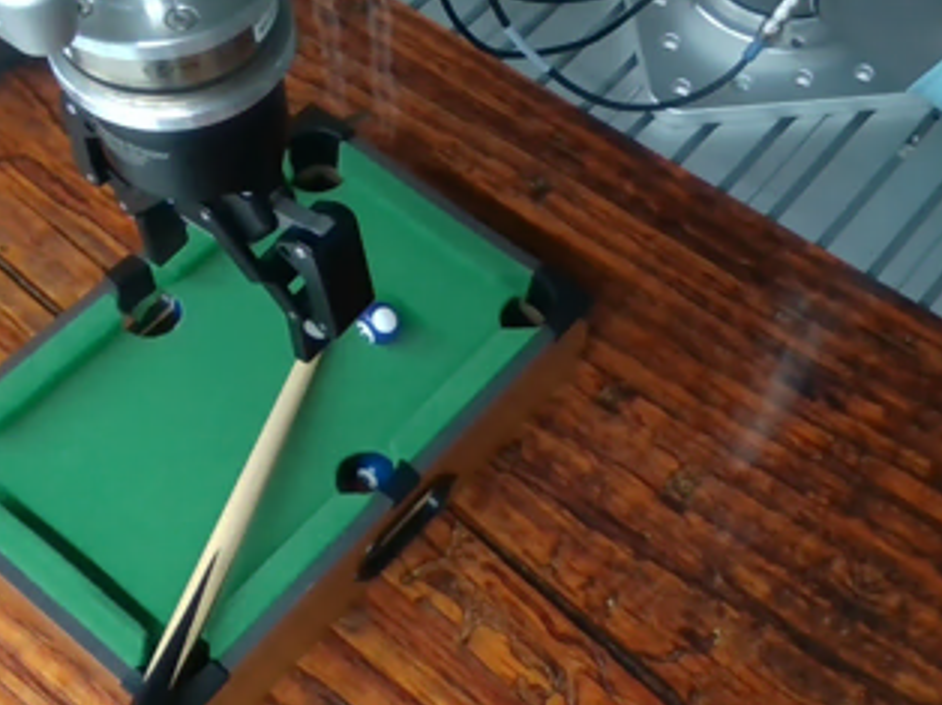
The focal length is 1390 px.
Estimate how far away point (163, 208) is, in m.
0.64
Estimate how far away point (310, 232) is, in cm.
53.9
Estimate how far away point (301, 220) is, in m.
0.54
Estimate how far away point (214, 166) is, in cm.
52.0
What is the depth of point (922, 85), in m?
0.90
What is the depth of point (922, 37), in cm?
87.5
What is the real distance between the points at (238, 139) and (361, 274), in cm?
8.4
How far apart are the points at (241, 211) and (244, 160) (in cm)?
3.2
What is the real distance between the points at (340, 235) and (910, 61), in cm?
50.1
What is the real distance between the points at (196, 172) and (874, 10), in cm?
54.4
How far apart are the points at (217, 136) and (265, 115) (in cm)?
2.3
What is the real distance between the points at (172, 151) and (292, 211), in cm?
5.7
